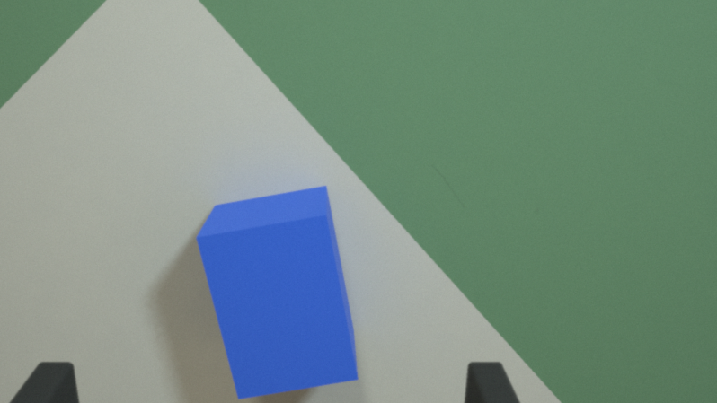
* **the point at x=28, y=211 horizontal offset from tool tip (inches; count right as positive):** -4.0
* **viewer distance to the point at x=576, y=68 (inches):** 8.9
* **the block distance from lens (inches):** 8.3
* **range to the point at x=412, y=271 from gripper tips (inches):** 5.1
